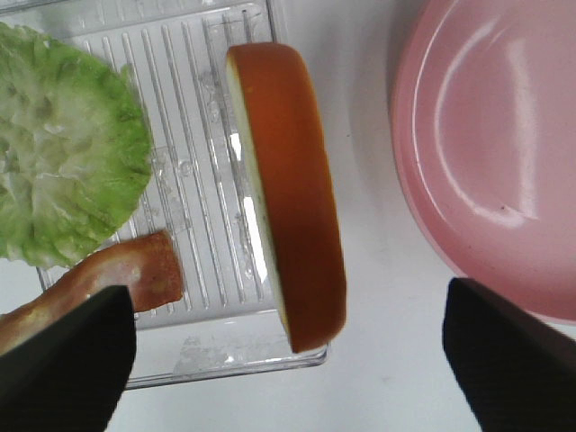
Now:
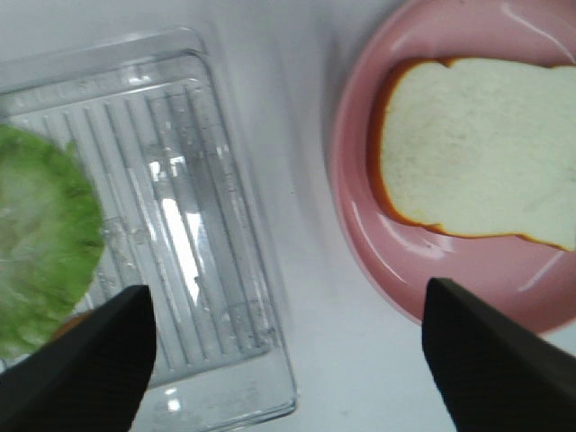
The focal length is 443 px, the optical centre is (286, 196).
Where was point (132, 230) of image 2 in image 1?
[179, 162]
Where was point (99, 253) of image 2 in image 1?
[145, 181]
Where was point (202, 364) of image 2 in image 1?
[238, 305]
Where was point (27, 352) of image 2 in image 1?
[61, 265]
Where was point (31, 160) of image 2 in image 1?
[86, 79]
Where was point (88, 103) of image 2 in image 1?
[146, 26]
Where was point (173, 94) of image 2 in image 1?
[231, 20]
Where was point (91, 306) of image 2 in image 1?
[133, 233]
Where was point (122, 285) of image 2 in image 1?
[165, 217]
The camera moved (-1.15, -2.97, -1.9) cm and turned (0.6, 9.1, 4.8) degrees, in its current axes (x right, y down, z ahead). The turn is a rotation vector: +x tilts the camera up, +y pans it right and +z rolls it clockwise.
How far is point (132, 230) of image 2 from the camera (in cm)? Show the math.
In image 1: (179, 162)
Lens distortion: small
With the camera's turn undone = (179, 162) rotated by (-0.6, -9.1, -4.8) degrees = (99, 178)
Disparity in y = 178 − 230 = -52 px
Pixels from centre = 178 − 196 = -18 px
Depth = (focal length × move down − pixels from centre × move ahead) ÷ disparity = (443 × (-2.97) − (-18) × (-1.9)) ÷ (-52) = (-1315.71 − 34.2) ÷ (-52) = -1349.91 ÷ (-52) = 26.0 cm
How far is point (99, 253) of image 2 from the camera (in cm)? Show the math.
In image 1: (145, 181)
Lens distortion: small
With the camera's turn undone = (145, 181) rotated by (-0.6, -9.1, -4.8) degrees = (62, 201)
Disparity in y = 201 − 253 = -52 px
Pixels from centre = 201 − 196 = 5 px
Depth = (focal length × move down − pixels from centre × move ahead) ÷ disparity = (443 × (-2.97) − 5 × (-1.9)) ÷ (-52) = (-1315.71 − (-9.5)) ÷ (-52) = -1306.21 ÷ (-52) = 25.1 cm
